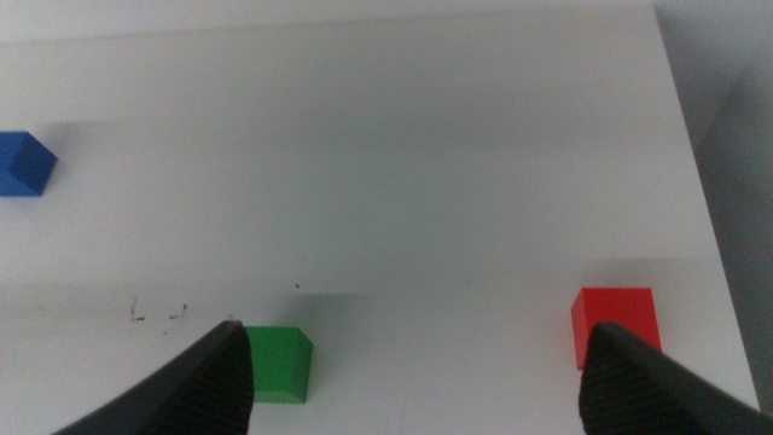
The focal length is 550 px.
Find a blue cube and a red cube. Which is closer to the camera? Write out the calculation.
Blue cube: at (28, 161), depth ≈ 54.2 cm
Red cube: at (623, 306), depth ≈ 39.2 cm
Compare the depths: 39.2 < 54.2
Closer: red cube
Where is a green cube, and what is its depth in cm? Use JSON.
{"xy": [280, 344], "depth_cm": 40.3}
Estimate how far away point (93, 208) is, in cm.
54.7
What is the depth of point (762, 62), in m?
0.641
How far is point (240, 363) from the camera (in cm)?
10.9
